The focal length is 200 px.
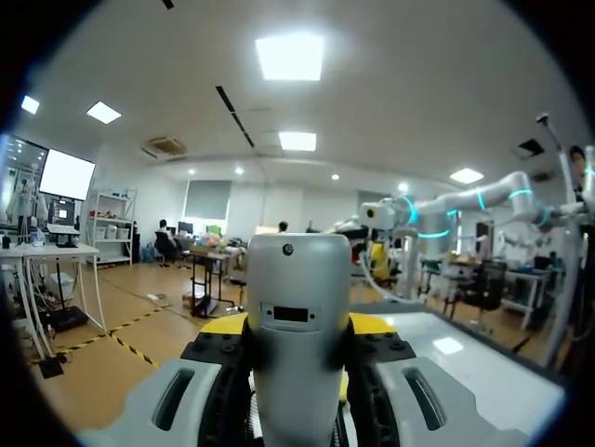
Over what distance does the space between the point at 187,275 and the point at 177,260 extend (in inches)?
45.74

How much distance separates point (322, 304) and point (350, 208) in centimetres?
488.3

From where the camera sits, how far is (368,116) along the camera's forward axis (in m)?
2.230

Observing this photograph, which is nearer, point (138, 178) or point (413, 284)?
point (413, 284)

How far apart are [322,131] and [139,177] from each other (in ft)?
14.262

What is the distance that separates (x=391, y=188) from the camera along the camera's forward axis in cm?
474.3

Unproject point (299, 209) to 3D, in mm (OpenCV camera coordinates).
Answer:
(-56, -508, 4698)

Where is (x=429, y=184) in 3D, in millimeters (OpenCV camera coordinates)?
(3045, -1084, 3902)

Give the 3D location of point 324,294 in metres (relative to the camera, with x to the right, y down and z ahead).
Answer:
(0.009, 0.026, 0.076)

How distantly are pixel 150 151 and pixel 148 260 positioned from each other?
104.56 inches

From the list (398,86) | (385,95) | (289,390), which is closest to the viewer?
(289,390)

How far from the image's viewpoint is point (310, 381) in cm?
7.3

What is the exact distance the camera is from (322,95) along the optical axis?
6.352 feet

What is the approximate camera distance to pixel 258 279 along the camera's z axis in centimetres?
8.1

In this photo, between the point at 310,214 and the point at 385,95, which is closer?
the point at 385,95

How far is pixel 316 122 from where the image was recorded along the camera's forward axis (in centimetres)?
255.3

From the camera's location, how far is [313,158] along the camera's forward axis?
3865 millimetres

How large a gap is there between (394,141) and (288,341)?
336.5 centimetres

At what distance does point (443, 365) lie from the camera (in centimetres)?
24.9

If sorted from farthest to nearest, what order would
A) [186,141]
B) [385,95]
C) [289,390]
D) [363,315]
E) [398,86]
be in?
1. [186,141]
2. [385,95]
3. [398,86]
4. [363,315]
5. [289,390]

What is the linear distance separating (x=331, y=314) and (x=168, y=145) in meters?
4.400

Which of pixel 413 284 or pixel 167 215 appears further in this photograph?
pixel 167 215

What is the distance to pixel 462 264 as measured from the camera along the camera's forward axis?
304.6cm
